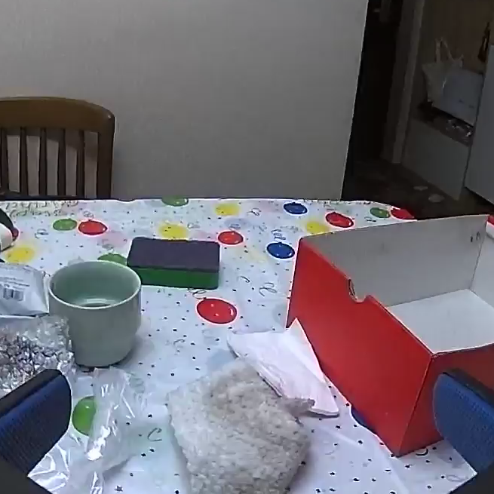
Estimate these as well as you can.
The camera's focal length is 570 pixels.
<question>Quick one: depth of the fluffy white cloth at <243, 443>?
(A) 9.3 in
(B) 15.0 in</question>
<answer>B</answer>
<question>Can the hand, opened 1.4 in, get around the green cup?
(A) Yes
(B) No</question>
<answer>B</answer>
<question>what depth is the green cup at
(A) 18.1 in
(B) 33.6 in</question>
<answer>A</answer>
